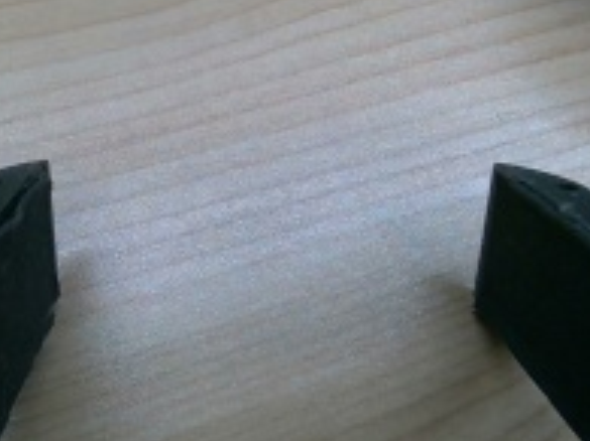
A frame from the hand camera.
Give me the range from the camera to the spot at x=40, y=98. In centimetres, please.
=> About 11.9 centimetres from the camera.
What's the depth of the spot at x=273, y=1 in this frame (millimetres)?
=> The depth is 135 millimetres.
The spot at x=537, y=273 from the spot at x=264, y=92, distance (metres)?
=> It comes to 0.064 metres.
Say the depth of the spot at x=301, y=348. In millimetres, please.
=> I'd estimate 105 millimetres.
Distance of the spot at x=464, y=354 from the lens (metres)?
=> 0.108 metres or so.
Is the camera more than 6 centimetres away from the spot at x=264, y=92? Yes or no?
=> Yes.
